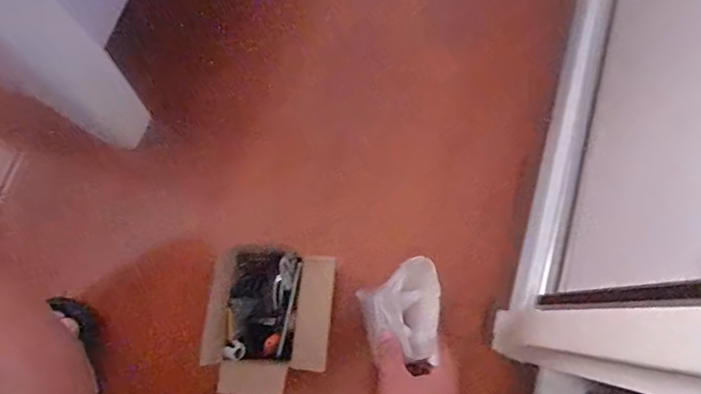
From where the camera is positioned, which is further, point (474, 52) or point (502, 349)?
point (474, 52)

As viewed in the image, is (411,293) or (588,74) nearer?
(411,293)

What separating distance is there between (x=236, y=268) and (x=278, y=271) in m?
0.05

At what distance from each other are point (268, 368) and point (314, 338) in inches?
2.40

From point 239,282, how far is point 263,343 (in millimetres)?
76

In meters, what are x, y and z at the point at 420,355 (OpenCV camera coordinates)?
(0.074, 0.167, 0.520)

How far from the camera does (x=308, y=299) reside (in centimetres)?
57.5

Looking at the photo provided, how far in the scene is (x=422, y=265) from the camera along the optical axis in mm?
505

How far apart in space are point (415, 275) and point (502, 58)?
0.61 meters

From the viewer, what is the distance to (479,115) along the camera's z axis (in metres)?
0.96

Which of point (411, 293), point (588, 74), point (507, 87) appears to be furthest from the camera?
point (507, 87)

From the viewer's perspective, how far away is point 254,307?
1.883 ft

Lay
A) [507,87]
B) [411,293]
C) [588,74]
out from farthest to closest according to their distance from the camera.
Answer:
[507,87]
[588,74]
[411,293]

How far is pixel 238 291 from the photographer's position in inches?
22.62

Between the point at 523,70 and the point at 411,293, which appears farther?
the point at 523,70

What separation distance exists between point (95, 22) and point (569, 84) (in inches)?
24.28

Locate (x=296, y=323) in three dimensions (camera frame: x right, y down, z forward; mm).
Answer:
(-62, 146, 571)

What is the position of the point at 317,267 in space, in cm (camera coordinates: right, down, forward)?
(-3.9, 8.2, 57.6)

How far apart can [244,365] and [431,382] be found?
10.65 inches

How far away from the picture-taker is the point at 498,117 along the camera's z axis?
0.95m

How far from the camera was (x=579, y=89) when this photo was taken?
0.63 metres

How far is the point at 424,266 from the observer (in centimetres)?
50.4

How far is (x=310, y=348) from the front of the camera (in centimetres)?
56.6
